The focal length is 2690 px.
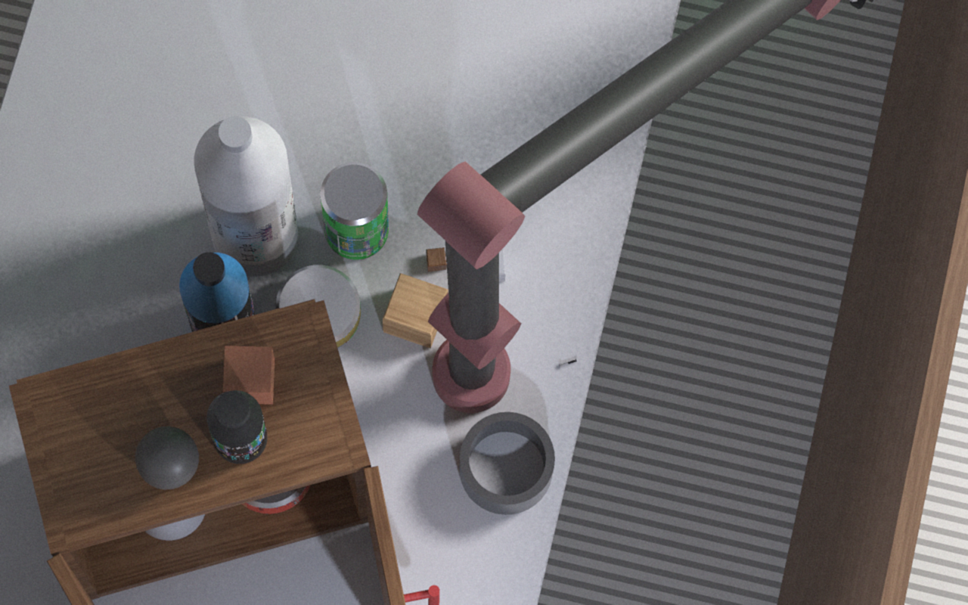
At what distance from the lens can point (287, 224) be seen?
2.661 meters

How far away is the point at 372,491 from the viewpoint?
2.437 m

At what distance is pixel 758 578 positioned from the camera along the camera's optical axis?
3355 mm

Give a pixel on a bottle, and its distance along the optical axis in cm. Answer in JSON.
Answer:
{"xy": [247, 193], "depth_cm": 251.9}

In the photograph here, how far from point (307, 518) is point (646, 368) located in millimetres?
863

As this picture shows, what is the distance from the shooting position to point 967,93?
2586 millimetres

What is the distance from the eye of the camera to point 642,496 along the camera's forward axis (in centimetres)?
338.2

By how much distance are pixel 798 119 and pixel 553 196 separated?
0.830m

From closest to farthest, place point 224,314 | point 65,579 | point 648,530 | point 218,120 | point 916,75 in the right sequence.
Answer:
1. point 65,579
2. point 224,314
3. point 218,120
4. point 916,75
5. point 648,530

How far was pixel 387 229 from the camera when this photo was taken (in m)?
2.740

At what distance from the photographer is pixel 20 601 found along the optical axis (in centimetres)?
265.2

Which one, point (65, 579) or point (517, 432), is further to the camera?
point (517, 432)

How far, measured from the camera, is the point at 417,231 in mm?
2768

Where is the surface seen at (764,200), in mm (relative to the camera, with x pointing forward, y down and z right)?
(3496, -133, 363)

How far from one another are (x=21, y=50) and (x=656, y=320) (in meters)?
0.989

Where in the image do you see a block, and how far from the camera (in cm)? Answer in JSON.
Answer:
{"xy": [435, 259], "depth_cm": 274.0}

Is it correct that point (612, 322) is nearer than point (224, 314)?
No

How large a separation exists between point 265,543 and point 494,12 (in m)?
0.615

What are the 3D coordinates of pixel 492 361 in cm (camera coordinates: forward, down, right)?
(262.1, 5.7, 0.8)
